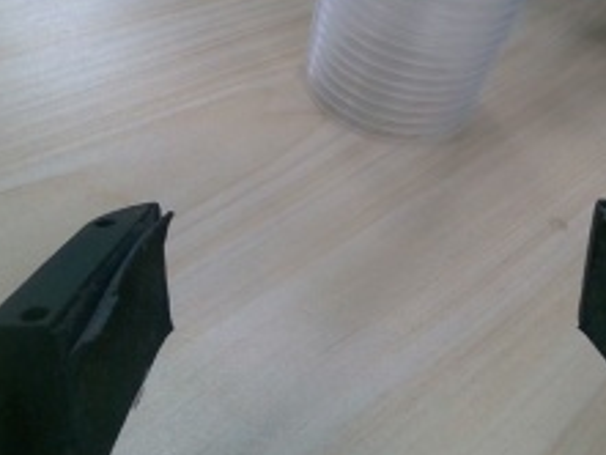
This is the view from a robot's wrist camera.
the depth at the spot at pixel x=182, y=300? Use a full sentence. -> Looking through the camera, the spot at pixel x=182, y=300 is about 169 mm away.
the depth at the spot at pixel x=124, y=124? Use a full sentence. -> Looking through the camera, the spot at pixel x=124, y=124 is about 205 mm away.
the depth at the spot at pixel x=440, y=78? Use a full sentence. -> Looking through the camera, the spot at pixel x=440, y=78 is about 201 mm away.
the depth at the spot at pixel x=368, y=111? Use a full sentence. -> Looking through the camera, the spot at pixel x=368, y=111 is about 213 mm away.
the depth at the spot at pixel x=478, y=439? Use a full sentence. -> Looking through the camera, the spot at pixel x=478, y=439 is about 158 mm away.
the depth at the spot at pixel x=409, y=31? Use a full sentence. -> Looking through the camera, the spot at pixel x=409, y=31 is about 187 mm away.
